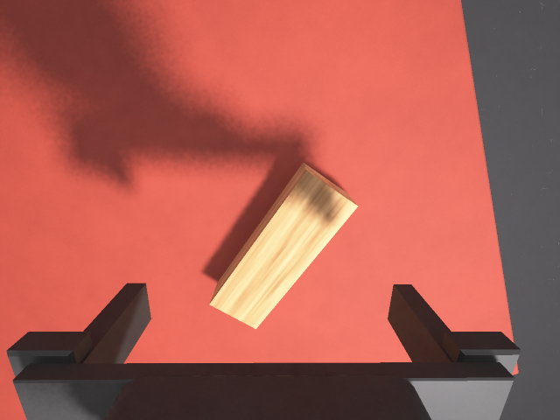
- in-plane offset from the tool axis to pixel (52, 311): 18.5 cm left, 7.5 cm down.
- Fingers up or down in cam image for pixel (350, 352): Down.
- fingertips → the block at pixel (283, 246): 5.7 cm.
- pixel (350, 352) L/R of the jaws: Right.
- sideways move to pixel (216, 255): 4.3 cm left.
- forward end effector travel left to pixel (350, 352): 8.6 cm.
